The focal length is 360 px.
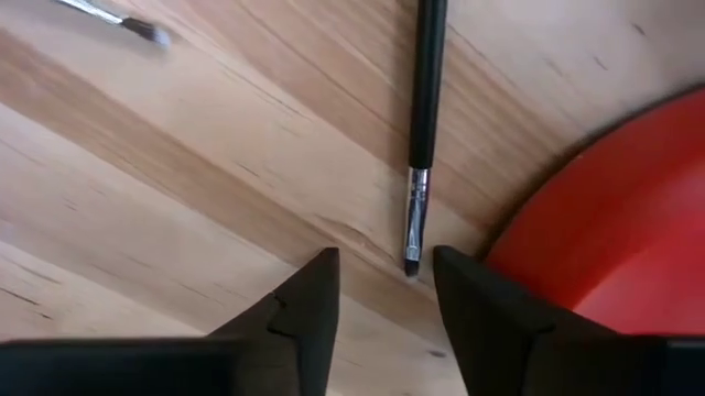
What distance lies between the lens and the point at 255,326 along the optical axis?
0.060 meters

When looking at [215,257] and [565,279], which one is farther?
[215,257]

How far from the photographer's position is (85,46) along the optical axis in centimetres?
7.3

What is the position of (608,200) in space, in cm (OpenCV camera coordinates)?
(5.4, 0.0, 7.6)

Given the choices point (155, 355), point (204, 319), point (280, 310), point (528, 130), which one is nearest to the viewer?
point (155, 355)

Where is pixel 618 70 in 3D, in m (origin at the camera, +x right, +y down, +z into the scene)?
(0.061, -0.031, 0.084)

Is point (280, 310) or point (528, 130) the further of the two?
point (528, 130)

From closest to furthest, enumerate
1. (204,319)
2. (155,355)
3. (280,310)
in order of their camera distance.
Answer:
(155,355) < (280,310) < (204,319)

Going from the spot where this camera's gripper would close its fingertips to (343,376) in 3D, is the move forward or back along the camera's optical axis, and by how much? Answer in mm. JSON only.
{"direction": "forward", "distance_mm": 23}

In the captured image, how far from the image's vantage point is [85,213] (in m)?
0.092

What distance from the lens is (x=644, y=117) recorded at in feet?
0.275

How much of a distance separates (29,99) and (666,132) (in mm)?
138

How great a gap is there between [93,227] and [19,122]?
2.9 centimetres

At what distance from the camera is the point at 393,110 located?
0.085 meters

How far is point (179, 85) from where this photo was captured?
0.078 meters

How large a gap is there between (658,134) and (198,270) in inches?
4.71

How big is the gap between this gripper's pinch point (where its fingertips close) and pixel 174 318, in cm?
7.2

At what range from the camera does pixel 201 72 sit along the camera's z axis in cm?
7.7

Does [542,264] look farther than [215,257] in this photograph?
No

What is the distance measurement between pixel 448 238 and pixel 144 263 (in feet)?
0.288

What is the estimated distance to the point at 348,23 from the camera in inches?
2.95

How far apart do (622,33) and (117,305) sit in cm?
15.3

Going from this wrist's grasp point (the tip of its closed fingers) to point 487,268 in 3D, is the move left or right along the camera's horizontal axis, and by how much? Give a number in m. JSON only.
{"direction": "right", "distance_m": 0.020}

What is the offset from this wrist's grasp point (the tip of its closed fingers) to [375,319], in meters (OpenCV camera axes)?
(-0.006, 0.021, 0.009)

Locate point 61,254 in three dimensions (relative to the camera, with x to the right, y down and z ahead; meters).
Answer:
(-0.083, 0.015, 0.097)

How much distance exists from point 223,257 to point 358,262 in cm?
3.9

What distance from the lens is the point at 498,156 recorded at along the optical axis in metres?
0.093
